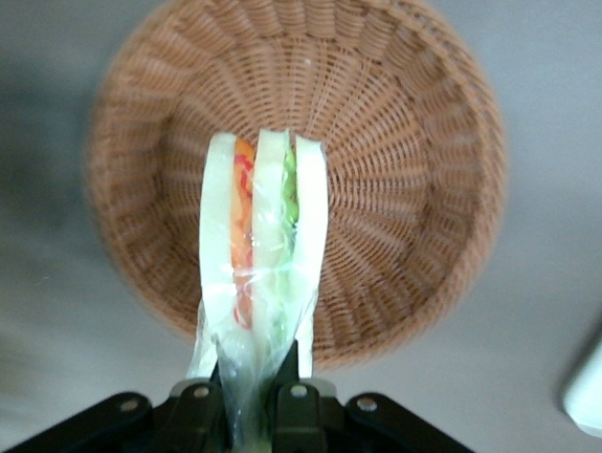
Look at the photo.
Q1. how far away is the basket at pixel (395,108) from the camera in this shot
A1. 0.294 m.

